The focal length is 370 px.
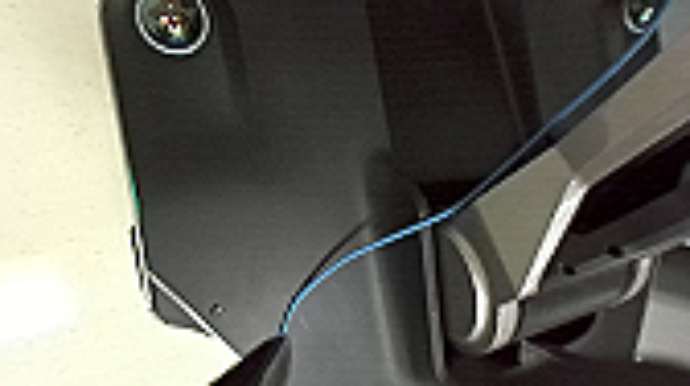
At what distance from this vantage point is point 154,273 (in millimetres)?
289

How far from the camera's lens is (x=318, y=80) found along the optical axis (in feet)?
1.15

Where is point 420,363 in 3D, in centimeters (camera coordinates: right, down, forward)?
(7.0, 15.7, 34.3)

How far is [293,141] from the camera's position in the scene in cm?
34.0

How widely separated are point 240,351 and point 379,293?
12.7 cm

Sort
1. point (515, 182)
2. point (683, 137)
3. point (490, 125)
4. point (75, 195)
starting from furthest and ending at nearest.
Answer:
point (75, 195), point (490, 125), point (515, 182), point (683, 137)

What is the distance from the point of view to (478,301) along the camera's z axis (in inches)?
11.16

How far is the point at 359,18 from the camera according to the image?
0.36 m

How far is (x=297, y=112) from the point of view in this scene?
0.34 metres

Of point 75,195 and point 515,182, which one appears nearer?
point 515,182

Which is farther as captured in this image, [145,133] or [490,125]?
[490,125]

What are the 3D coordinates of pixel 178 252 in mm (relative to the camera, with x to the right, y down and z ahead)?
(-133, 48, 298)

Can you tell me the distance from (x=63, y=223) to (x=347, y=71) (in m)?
0.48

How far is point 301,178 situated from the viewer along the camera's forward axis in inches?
13.31

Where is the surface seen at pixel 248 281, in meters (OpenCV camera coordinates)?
(-0.080, 0.073, 0.310)

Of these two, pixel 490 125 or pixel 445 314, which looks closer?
pixel 445 314

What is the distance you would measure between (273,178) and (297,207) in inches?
1.33

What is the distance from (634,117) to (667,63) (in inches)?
1.07

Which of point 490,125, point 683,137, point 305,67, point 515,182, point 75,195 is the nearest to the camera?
point 683,137

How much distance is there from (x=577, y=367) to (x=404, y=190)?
28.1 cm

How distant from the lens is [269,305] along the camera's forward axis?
0.31 metres

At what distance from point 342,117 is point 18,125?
0.48 metres

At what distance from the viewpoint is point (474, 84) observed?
0.44m
